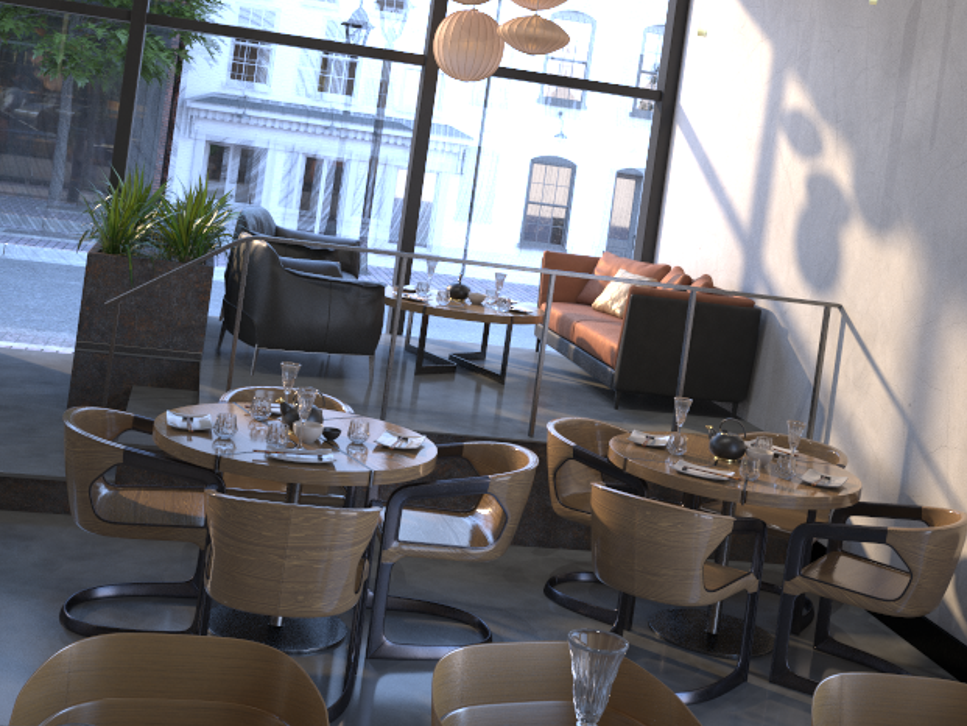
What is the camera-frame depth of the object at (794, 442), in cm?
589.2
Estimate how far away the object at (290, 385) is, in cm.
561.5
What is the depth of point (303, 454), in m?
4.968
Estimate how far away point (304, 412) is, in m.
5.086
